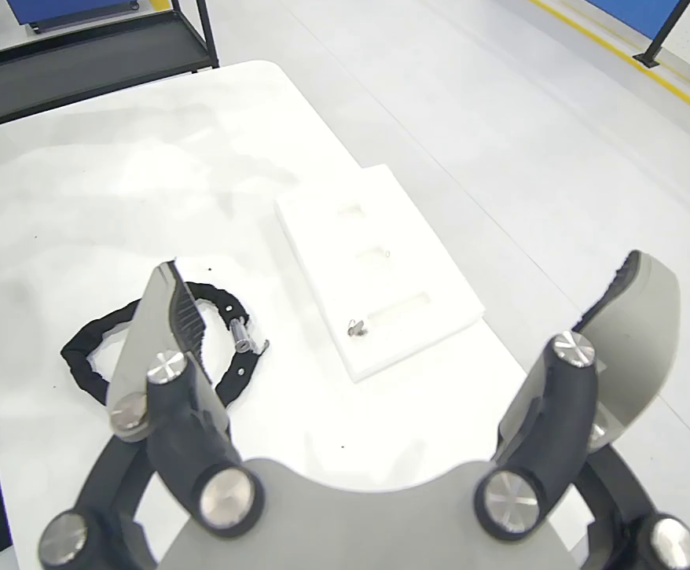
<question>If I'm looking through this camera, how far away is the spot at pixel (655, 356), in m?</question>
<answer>Around 0.075 meters.</answer>
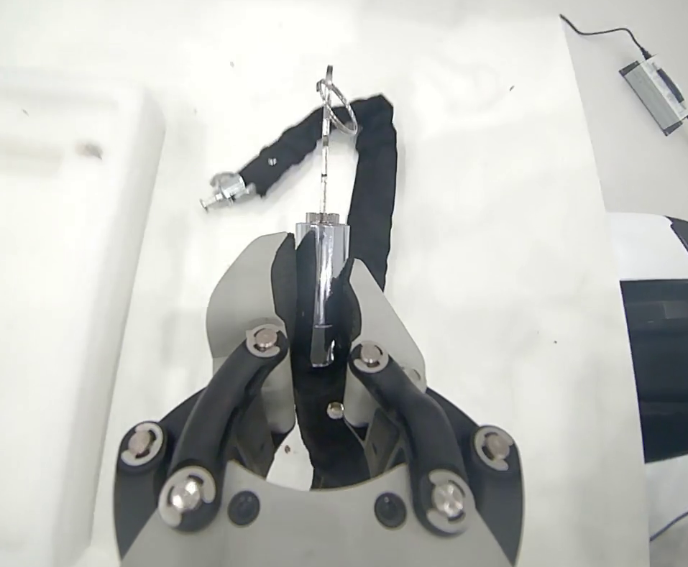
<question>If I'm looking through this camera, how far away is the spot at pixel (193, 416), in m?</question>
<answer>Around 0.071 meters.</answer>
